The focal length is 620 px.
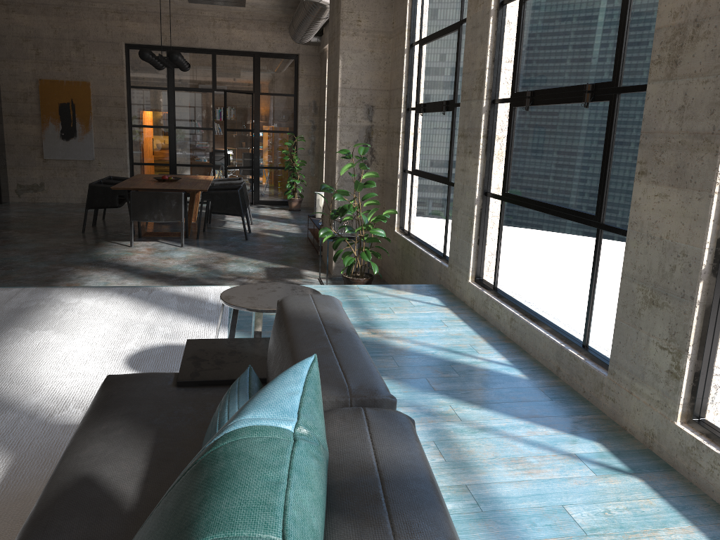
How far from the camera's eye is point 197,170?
13017mm

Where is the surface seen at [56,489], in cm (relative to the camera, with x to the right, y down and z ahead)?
(-71, 51, 147)

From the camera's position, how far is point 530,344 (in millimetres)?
3554

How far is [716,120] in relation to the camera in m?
2.16

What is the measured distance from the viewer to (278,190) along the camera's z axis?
13.4m

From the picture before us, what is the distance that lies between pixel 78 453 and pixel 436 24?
192 inches

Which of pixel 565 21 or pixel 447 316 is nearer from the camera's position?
pixel 565 21

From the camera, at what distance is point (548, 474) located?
2297mm

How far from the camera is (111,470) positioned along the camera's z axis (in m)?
1.50

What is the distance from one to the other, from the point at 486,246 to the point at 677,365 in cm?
210

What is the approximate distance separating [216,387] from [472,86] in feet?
10.5

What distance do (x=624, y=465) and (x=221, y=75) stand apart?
12.0m

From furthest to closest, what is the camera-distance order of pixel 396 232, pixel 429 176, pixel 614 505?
1. pixel 396 232
2. pixel 429 176
3. pixel 614 505

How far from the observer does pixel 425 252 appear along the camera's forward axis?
5.57 meters

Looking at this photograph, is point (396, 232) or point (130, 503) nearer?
point (130, 503)

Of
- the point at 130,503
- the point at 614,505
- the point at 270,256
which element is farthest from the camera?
the point at 270,256

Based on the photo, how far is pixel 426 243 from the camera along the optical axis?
5.78 m

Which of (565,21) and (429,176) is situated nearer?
(565,21)

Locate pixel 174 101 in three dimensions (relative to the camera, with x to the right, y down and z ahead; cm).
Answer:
(-375, -341, 1262)

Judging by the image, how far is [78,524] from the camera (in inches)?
52.1

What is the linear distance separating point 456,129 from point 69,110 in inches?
384

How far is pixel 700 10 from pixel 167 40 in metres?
11.6

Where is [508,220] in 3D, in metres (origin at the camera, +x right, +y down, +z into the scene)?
(0.96, -0.32, 4.01)
